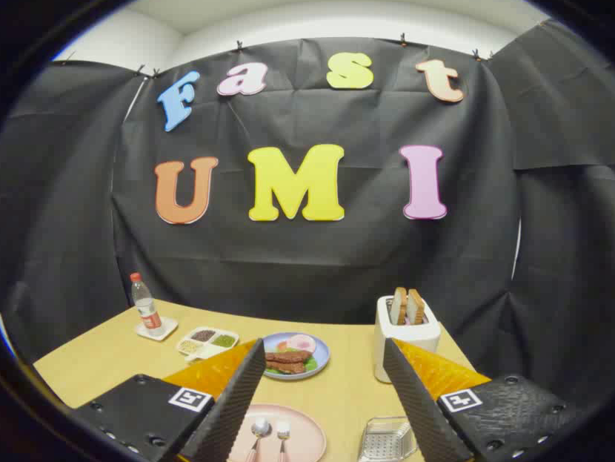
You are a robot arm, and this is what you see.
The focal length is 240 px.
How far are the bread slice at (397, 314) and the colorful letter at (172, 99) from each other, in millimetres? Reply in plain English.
I'd say 1359 mm.

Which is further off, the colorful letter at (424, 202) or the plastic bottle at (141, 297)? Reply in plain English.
It would be the colorful letter.

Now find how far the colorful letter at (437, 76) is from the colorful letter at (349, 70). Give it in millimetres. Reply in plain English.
Roughly 390 mm in a straight line.

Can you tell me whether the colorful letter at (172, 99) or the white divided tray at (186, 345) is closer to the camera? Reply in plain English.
the white divided tray

